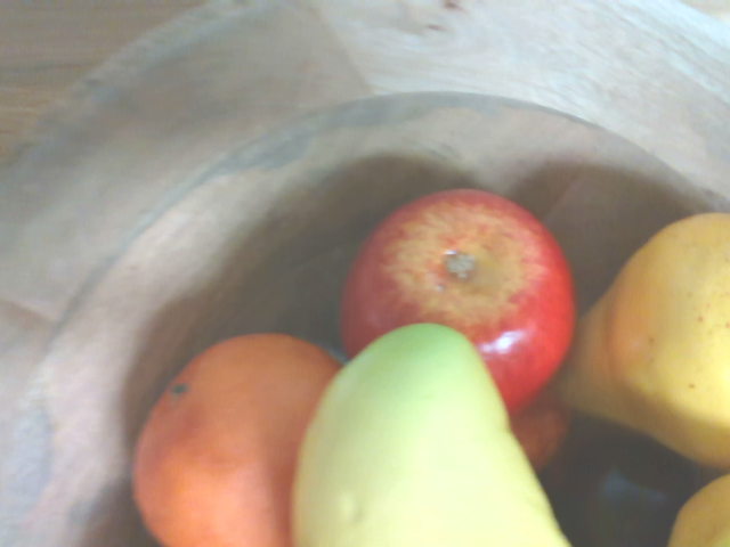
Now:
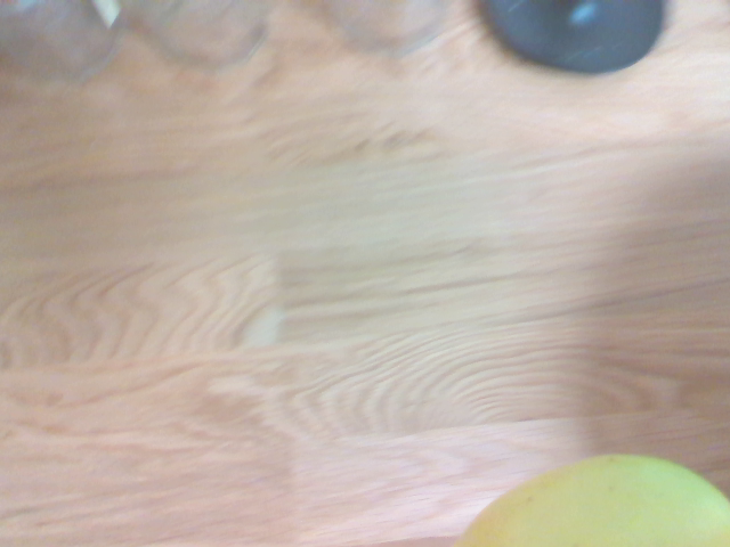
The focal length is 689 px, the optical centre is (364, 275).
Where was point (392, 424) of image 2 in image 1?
out of view
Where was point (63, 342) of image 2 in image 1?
out of view
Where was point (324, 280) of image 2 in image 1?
out of view
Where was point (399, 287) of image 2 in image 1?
out of view
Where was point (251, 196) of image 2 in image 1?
out of view
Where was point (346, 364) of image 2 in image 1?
out of view
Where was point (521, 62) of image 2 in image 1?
out of view
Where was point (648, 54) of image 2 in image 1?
out of view
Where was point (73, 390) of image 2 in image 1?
out of view
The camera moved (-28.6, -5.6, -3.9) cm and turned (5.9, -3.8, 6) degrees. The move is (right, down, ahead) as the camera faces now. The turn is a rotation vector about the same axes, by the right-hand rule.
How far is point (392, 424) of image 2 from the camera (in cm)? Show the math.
Match in image 1: out of view, so can't triangulate
Depth by eye ≈ 34.6 cm
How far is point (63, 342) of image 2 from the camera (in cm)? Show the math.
Match in image 1: out of view, so can't triangulate
Depth by eye ≈ 35.4 cm
